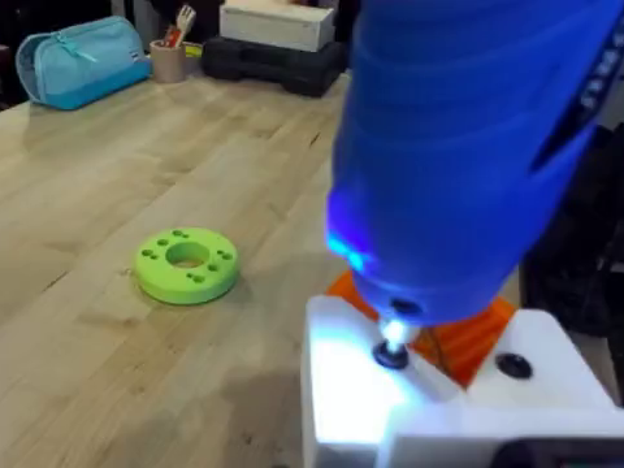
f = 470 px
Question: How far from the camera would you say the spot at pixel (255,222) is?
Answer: 49 centimeters

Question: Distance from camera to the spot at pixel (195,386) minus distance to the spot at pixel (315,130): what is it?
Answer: -39 centimeters

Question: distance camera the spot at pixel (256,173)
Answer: 58 centimeters

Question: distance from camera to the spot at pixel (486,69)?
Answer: 9 centimeters

